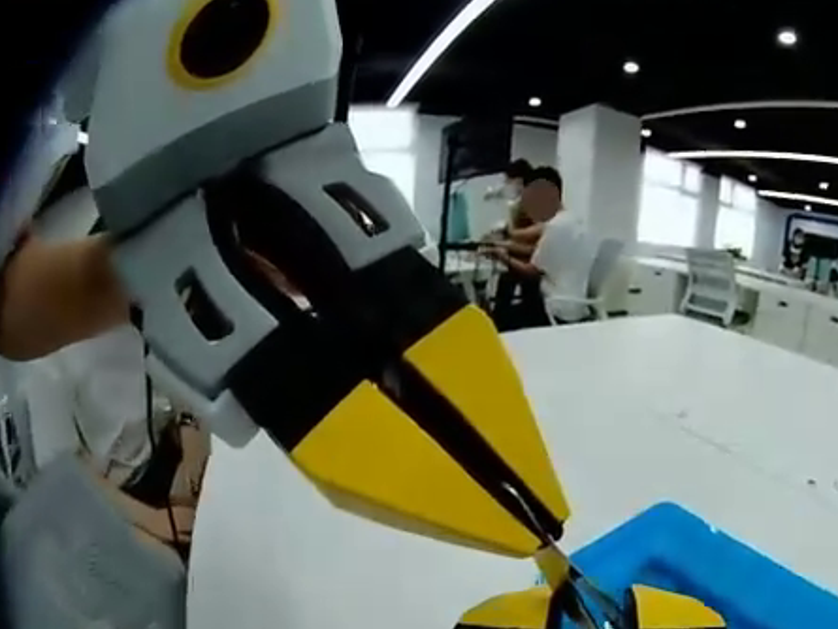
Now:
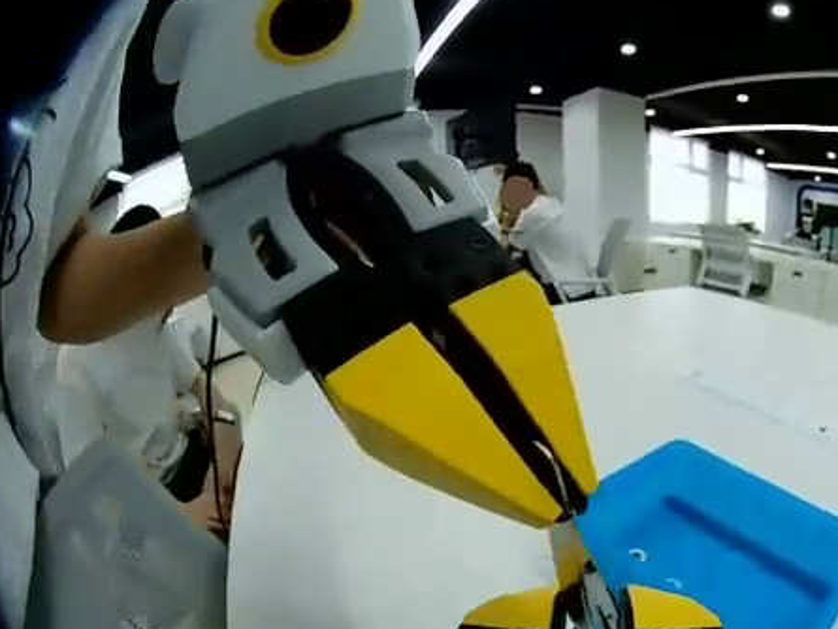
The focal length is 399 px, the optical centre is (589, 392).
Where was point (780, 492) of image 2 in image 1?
[772, 565]
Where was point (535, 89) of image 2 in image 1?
[534, 101]
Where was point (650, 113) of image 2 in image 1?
[646, 134]
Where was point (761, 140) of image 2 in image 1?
[755, 167]
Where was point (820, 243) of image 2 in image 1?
[806, 273]
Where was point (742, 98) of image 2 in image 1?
[739, 124]
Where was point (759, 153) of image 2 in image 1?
[752, 180]
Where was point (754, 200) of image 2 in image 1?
[743, 226]
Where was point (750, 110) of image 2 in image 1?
[746, 136]
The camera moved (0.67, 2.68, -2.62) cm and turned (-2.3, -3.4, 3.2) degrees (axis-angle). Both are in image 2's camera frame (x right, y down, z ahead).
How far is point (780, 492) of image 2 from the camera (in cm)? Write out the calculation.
Match in image 1: (772, 565)
Lens distortion: too large to triangulate
Estimated depth ≈ 24.0 cm
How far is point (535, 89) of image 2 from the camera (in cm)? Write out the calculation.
Match in image 1: (534, 101)
Lens distortion: too large to triangulate
Estimated depth ≈ 325.0 cm
